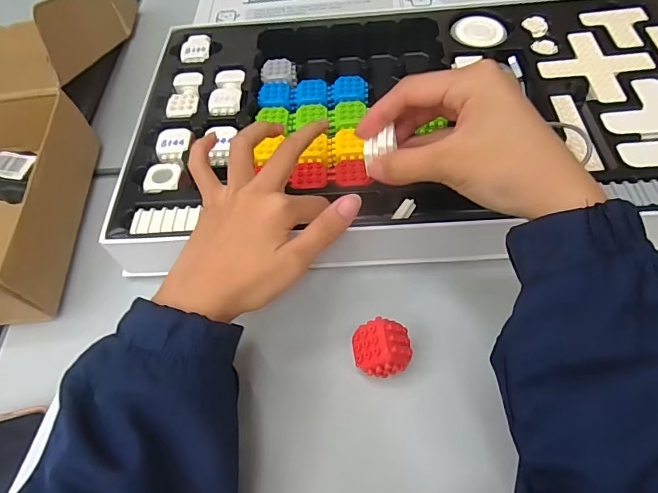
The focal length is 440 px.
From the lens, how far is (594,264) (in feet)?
0.670

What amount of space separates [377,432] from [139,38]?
22.08 inches

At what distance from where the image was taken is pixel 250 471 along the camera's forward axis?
12.06 inches

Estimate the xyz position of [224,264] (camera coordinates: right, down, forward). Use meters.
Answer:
(-0.066, 0.011, 0.278)

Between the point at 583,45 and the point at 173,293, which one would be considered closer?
the point at 173,293

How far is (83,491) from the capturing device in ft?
0.749

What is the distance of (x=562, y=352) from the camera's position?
0.208 metres

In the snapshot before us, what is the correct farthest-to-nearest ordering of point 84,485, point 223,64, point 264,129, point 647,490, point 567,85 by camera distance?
1. point 223,64
2. point 567,85
3. point 264,129
4. point 84,485
5. point 647,490

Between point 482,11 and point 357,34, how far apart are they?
135 millimetres

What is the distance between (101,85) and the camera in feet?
1.731

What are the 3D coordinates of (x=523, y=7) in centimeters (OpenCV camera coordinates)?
(20.9, -25.7, 47.0)

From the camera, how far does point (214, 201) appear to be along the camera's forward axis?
316 millimetres

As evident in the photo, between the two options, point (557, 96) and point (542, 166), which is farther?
point (557, 96)

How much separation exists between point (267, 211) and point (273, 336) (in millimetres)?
113

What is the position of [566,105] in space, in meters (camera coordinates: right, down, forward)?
(0.224, -0.133, 0.411)

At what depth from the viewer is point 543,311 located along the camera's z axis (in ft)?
0.702

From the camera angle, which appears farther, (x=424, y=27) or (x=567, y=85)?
(x=424, y=27)

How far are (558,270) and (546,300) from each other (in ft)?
0.051

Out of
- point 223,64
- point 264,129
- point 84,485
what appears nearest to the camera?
point 84,485

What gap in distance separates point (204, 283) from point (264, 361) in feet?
0.323

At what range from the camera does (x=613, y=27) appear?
440 mm

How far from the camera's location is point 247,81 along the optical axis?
1.467ft

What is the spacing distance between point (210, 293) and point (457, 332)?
7.17 inches
